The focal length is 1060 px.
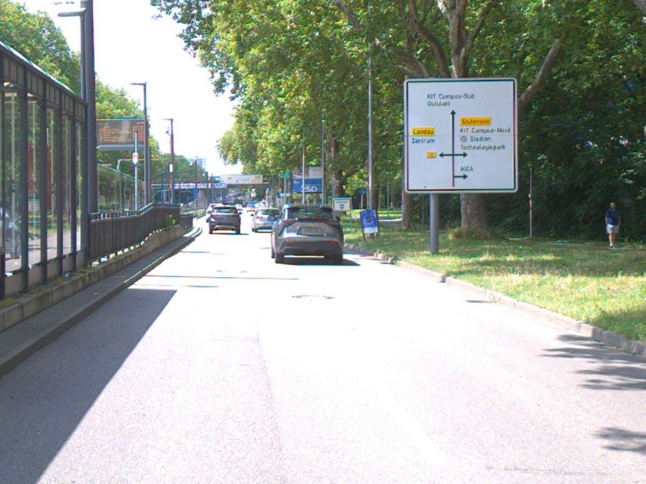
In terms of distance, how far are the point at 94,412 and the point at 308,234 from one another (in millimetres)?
20370

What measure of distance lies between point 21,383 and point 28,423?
1.60 metres

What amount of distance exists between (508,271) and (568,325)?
6863 mm

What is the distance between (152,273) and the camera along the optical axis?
23.5 meters

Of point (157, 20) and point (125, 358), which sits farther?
point (157, 20)

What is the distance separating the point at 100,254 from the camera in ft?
66.5

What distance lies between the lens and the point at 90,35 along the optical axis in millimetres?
22195

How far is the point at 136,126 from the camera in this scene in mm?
34143

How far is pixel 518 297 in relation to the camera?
1756 cm

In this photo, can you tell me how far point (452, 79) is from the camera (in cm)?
3831

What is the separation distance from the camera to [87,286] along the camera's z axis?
1714cm

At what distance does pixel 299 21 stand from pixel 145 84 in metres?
11.3

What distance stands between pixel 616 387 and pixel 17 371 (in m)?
5.30

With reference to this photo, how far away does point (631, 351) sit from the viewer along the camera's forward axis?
12.0 metres

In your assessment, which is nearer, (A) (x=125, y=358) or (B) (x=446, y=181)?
(A) (x=125, y=358)

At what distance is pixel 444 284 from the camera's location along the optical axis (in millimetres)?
21743

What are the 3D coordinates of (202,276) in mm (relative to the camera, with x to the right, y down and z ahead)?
(-2606, 714, 22852)

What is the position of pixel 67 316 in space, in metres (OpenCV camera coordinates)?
(-3.18, 0.89, 13.03)

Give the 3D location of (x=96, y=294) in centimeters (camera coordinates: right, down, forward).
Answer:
(-354, 79, 1634)

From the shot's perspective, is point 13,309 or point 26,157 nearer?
point 13,309

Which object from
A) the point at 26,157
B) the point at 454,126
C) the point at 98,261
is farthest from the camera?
the point at 454,126

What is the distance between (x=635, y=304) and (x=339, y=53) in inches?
1244

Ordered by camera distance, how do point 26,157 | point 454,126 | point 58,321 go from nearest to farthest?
point 58,321 → point 26,157 → point 454,126
